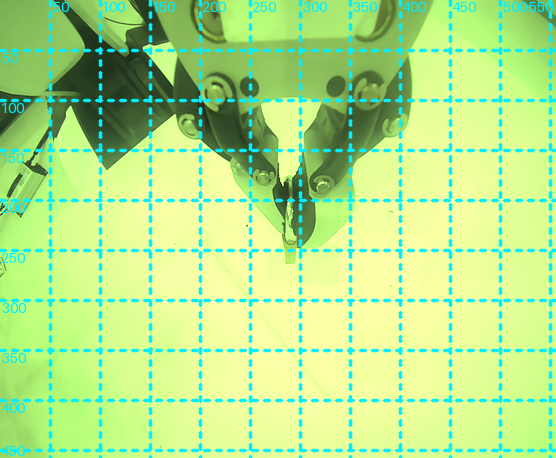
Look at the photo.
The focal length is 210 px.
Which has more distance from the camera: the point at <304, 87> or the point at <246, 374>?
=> the point at <246, 374>
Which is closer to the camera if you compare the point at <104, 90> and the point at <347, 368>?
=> the point at <347, 368>
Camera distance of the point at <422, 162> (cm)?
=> approximately 20.7 cm
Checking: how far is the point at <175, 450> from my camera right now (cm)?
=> approximately 17.2 cm
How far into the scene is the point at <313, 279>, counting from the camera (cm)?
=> approximately 19.4 cm
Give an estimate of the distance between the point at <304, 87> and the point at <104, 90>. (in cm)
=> approximately 85.5 cm
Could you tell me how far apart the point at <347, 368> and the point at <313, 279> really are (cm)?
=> approximately 8.1 cm
